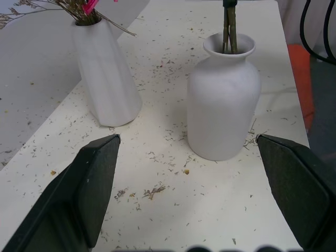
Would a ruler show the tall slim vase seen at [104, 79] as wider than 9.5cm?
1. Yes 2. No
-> 2.
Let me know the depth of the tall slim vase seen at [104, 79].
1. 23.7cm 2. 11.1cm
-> 1.
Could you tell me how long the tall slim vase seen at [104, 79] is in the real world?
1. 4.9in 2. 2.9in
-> 1.
